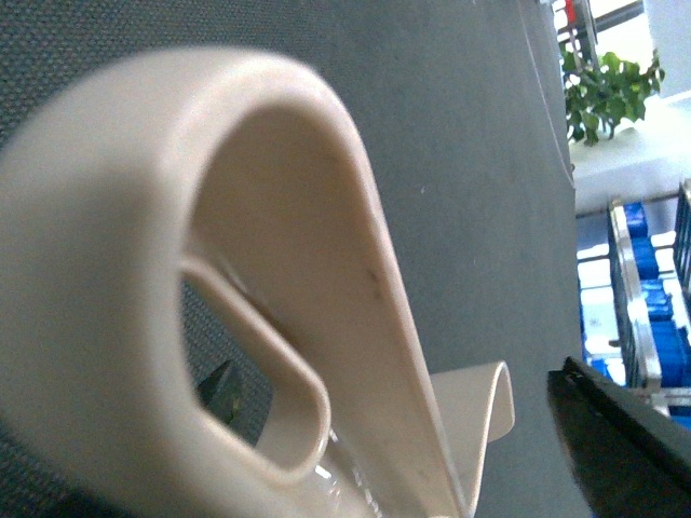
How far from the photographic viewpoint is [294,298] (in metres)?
0.085

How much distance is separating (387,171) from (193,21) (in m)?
0.140

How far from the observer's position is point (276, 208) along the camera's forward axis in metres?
0.072

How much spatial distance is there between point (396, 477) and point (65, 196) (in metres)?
0.104

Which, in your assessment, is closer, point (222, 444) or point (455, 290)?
point (222, 444)

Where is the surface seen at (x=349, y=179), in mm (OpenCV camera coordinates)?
(-1, -14, 65)

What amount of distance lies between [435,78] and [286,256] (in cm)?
35.4

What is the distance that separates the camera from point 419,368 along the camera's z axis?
0.087 metres

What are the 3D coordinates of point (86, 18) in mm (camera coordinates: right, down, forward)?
(-77, -72, 124)

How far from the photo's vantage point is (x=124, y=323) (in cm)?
4.3

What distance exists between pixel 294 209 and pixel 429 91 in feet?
1.074

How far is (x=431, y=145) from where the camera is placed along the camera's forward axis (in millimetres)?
343

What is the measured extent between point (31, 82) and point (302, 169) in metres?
0.094

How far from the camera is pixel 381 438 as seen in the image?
10.6 centimetres

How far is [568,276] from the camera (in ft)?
2.671

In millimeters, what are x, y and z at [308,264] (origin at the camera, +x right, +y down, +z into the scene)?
(-9, -1, 79)

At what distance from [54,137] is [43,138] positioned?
0.021m

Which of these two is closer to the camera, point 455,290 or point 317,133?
point 317,133

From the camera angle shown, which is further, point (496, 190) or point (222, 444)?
point (496, 190)

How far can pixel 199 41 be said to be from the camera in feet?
0.508

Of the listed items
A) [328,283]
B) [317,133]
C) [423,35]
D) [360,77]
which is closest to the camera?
[317,133]

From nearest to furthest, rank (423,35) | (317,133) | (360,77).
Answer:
(317,133) → (360,77) → (423,35)

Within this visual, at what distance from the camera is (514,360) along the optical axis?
0.434 meters
